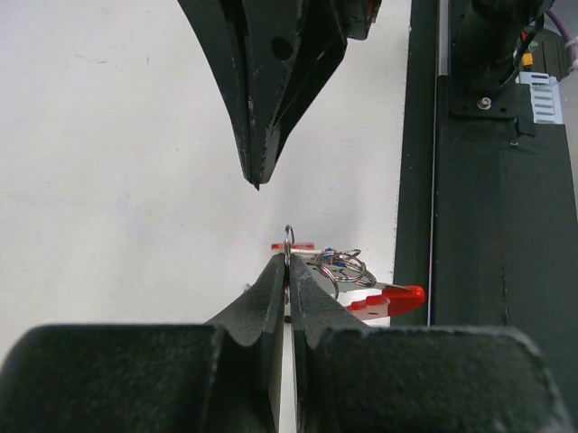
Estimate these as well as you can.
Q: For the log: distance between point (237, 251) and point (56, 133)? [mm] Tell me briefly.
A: approx 299 millimetres
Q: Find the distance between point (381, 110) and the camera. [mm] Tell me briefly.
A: It's 411 millimetres away.
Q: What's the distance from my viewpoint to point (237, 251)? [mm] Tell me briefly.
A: Around 366 millimetres.
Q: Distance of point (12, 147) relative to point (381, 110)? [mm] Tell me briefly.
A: 467 millimetres
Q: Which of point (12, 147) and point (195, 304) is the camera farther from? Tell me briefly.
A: The more distant is point (12, 147).
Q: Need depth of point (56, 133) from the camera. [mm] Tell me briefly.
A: Approximately 452 millimetres.
